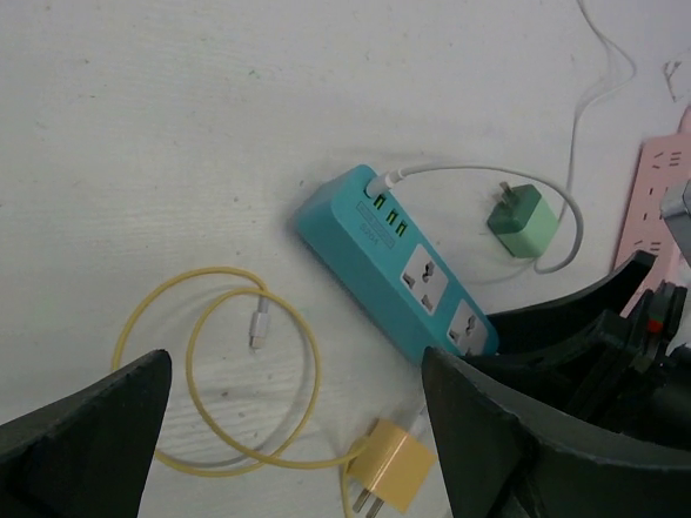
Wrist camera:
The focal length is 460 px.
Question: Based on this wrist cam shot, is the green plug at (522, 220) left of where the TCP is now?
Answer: No

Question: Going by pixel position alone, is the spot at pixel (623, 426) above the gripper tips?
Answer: No

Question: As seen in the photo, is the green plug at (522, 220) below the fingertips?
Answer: No

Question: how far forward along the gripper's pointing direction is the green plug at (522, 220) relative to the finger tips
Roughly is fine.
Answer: Approximately 179 mm

